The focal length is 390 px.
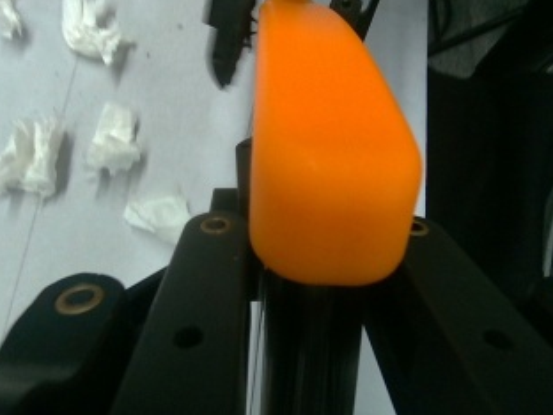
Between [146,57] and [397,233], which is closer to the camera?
[397,233]

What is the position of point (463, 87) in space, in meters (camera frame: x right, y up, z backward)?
(0.178, 0.114, -0.369)

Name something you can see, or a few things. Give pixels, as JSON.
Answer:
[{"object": "brush", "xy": [328, 142]}]

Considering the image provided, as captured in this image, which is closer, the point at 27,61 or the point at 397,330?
the point at 397,330

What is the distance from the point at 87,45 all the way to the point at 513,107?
338 mm

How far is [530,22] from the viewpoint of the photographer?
0.380 meters

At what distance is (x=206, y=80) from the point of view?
0.210 metres

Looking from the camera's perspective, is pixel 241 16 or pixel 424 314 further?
pixel 241 16

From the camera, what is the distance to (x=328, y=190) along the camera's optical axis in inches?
2.48

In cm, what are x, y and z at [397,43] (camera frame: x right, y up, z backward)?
(7.7, 10.5, -24.6)

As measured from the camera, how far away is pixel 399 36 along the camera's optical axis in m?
0.247

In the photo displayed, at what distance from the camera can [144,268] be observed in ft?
0.600

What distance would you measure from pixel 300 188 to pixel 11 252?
0.546 ft

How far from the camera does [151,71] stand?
0.669ft

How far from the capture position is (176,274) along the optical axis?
2.74 inches

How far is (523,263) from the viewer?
289 millimetres

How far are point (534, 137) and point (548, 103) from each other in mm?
35
